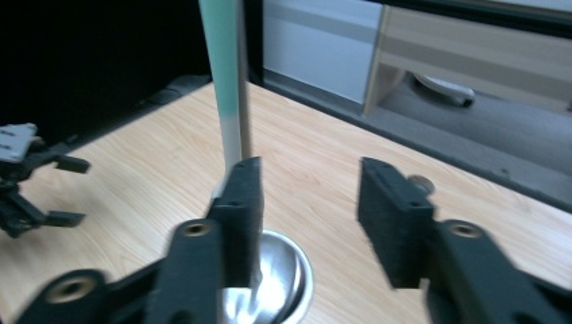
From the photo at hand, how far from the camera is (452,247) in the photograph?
62 mm

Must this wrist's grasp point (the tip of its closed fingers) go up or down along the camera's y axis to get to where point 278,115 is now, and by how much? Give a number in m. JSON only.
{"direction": "up", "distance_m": 0.109}

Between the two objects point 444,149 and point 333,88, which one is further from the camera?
point 333,88

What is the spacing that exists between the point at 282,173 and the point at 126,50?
1.411 m

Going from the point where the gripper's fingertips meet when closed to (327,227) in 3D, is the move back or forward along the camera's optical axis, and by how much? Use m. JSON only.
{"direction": "forward", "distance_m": 0.320}

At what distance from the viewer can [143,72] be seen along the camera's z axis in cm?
163.5

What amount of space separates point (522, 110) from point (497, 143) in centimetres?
47.3

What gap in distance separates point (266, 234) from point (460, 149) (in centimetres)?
143.7

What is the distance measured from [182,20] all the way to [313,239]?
170.5cm

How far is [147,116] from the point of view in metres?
0.639

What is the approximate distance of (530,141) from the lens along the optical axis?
1.558 metres

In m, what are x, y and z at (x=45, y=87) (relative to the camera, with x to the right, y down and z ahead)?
(-1.056, -0.328, 1.278)

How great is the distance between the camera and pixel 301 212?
0.453 meters

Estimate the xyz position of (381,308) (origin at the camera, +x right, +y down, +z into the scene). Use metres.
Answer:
(0.114, 0.175, 0.348)

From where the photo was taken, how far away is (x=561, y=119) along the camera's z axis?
1.712 metres

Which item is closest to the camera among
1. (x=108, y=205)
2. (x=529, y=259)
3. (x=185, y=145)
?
(x=529, y=259)

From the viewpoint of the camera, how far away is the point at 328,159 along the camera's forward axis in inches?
21.40

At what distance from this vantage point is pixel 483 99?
1874mm

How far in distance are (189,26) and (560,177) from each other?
209.2 cm

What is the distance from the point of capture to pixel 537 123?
1678 millimetres

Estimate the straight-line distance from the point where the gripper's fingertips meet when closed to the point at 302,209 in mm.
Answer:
353

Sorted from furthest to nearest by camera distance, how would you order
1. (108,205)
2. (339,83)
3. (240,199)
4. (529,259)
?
(339,83)
(108,205)
(529,259)
(240,199)

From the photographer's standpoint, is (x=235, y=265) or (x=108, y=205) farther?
(x=108, y=205)

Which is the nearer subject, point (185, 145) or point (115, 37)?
point (185, 145)

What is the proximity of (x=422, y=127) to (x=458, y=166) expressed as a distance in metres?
0.314

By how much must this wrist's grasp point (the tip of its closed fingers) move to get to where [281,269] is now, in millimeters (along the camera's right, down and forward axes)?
(-14, 134, 269)

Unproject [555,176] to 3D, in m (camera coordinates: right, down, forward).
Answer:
(1.259, 0.068, 1.360)
